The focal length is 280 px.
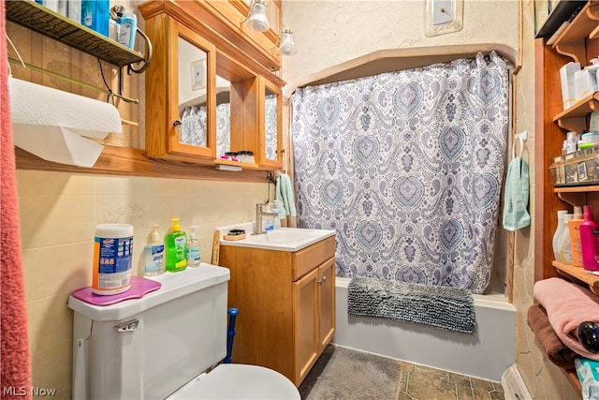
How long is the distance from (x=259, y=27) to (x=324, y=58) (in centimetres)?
83

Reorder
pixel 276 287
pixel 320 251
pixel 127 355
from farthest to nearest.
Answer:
pixel 320 251, pixel 276 287, pixel 127 355

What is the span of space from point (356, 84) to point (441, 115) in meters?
0.67

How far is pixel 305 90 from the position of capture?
234 cm

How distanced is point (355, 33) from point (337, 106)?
1.73 ft

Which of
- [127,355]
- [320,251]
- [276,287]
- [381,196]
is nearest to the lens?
[127,355]

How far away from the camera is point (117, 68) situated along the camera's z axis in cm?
109

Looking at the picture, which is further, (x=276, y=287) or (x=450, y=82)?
(x=450, y=82)

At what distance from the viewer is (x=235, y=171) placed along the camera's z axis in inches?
67.7

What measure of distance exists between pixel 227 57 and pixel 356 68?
4.04 feet

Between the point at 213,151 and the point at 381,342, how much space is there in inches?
66.3

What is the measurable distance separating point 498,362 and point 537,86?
5.12ft

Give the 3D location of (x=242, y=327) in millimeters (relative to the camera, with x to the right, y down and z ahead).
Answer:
(-304, 683, 1494)

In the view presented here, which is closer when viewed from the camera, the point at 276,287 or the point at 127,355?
the point at 127,355

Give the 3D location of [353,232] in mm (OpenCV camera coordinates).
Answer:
(424, 258, 2195)

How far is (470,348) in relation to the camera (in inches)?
68.3

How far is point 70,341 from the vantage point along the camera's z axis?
0.93m

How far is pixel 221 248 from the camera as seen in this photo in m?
1.53

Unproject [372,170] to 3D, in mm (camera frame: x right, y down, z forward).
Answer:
(562, -229, 2131)

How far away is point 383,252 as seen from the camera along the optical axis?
6.91ft

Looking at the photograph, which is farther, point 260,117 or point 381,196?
point 381,196

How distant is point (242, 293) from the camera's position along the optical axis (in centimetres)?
148

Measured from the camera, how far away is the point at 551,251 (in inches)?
48.7
